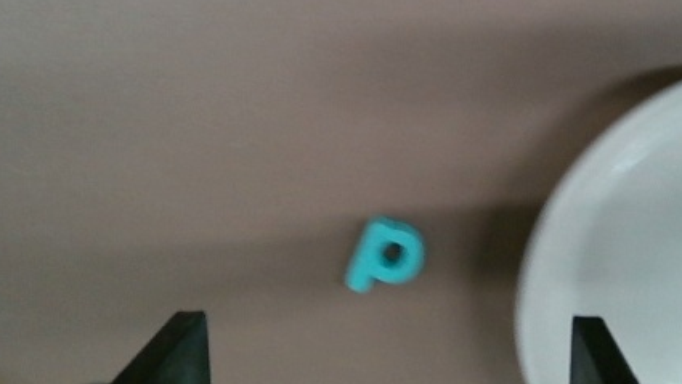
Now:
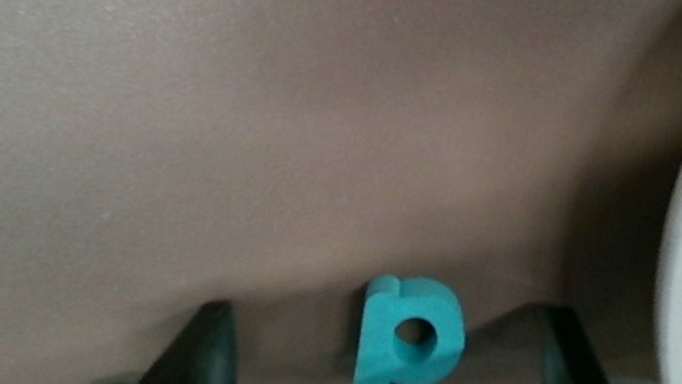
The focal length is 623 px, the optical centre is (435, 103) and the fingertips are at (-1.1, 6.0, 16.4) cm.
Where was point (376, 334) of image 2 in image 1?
[368, 247]
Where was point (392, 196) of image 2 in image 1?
[397, 170]
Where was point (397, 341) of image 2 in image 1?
[379, 253]
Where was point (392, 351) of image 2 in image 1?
[376, 258]
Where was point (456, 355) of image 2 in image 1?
[417, 270]
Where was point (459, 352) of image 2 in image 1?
[419, 269]
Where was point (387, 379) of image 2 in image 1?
[372, 276]
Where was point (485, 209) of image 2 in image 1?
[448, 189]
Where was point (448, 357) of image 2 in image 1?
[412, 270]
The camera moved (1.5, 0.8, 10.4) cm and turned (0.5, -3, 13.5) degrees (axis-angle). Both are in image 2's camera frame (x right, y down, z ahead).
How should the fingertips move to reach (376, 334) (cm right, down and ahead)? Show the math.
Same point in image 1: (368, 247)
Lens distortion: small
With the camera's turn undone = (368, 247) rotated by (-0.5, 3, -13.5) degrees = (436, 260)
Disparity in y = 260 - 334 = -74 px
Pixels from centre = 260 - 103 = 157 px
Depth = (focal length · move down - pixels from centre · move ahead) / disparity = (623 · 0.8 - 157 · 10.4) / (-74) = (498.4 - 1632.8) / (-74) = -1134.4 / (-74) = 15.3 cm
Right of the camera = (x - centre x) · depth / focal length = (376 - 435) · 15.3 / 623 = -1.4 cm
Down from the camera = (y - centre y) · depth / focal length = (334 - 103) · 15.3 / 623 = 5.7 cm
Offset = (right, down, depth) - fingertips = (-1.4, 5.7, 15.3) - (-1.1, 6.0, 16.4) = (-0.3, -0.3, -1.1) cm
Between the fingers? yes
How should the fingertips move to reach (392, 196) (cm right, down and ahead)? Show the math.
Same point in image 1: (397, 170)
Lens distortion: small
With the camera's turn undone = (397, 170) rotated by (-0.5, 3, -13.5) degrees = (447, 179)
Disparity in x = 447 - 392 = 55 px
Pixels from centre = 447 - 435 = 12 px
Depth = (focal length · move right - pixels from centre · move ahead) / disparity = (623 · 1.5 - 12 · 10.4) / 55 = (934.5 - 124.8) / 55 = 809.7 / 55 = 14.7 cm
Right of the camera = (x - centre x) · depth / focal length = (392 - 435) · 14.7 / 623 = -1.0 cm
Down from the camera = (y - centre y) · depth / focal length = (196 - 103) · 14.7 / 623 = 2.2 cm
Offset = (right, down, depth) - fingertips = (-1.0, 2.2, 14.7) - (-1.1, 6.0, 16.4) = (0.1, -3.8, -1.7) cm
Between the fingers? no
